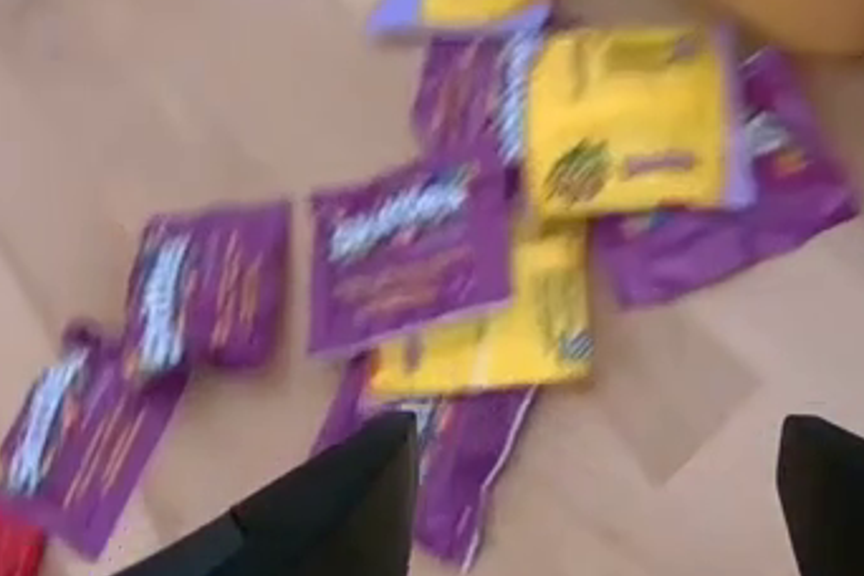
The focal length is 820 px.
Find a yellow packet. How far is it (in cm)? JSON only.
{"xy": [627, 127], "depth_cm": 28.7}
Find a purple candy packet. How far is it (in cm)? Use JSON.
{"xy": [87, 428], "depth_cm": 32.2}
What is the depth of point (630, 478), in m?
0.269
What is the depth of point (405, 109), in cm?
34.0
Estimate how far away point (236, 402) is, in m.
0.318
